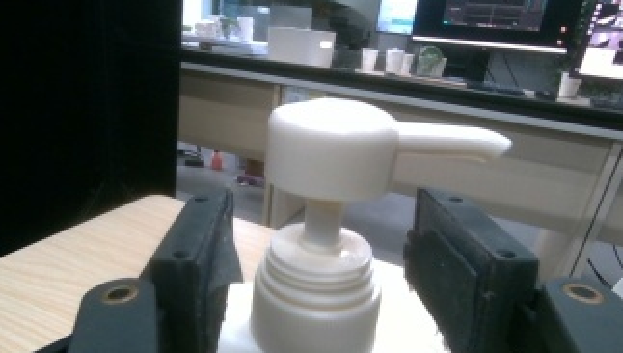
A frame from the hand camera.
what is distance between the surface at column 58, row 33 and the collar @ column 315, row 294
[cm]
The distance is about 141.9 cm.
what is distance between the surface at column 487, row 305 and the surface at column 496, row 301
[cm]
The distance is about 0.2 cm.
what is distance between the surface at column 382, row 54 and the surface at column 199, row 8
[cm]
The distance is about 407.7 cm.
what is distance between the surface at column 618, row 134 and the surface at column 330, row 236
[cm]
The distance is about 113.4 cm.
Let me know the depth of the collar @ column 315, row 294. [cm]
Somewhere near 10.3 cm.
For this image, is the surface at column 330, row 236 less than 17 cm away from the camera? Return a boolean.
true
